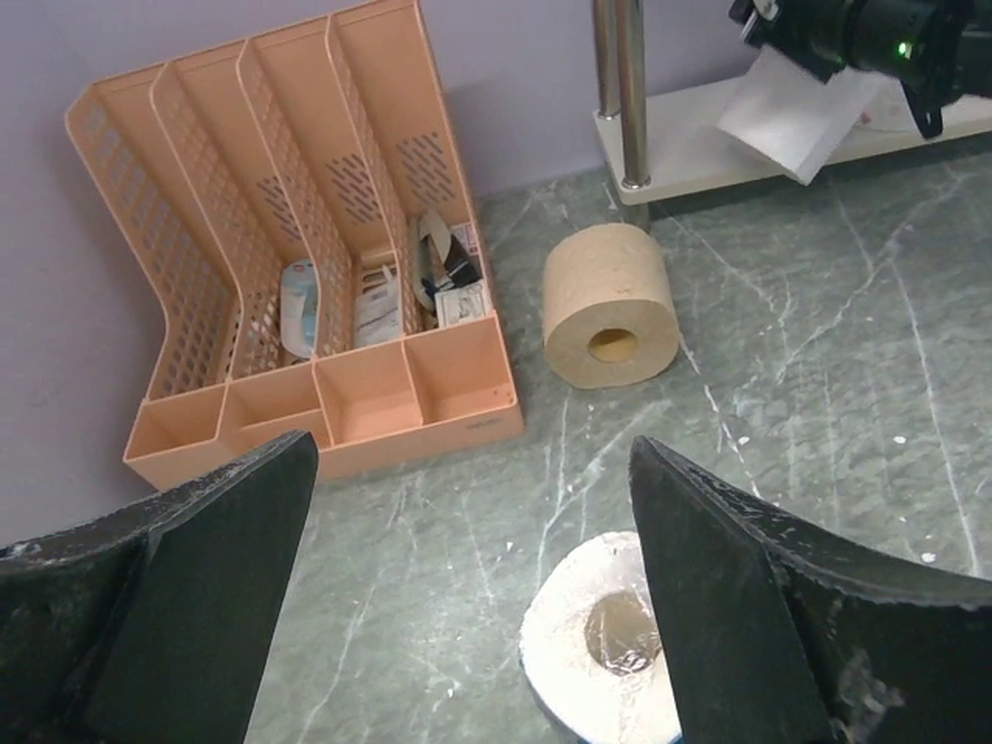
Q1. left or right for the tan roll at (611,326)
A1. Should be right.

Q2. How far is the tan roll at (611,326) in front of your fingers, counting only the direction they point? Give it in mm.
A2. 270 mm more.

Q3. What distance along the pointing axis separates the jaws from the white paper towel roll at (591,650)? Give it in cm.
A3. Roughly 1.0 cm ahead of the tips.

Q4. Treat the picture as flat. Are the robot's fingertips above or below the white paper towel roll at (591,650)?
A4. The robot's fingertips appear above the white paper towel roll at (591,650) in the picture.

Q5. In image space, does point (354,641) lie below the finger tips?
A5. Yes.

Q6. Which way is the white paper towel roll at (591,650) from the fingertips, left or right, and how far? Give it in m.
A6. 0.047 m right, approximately.

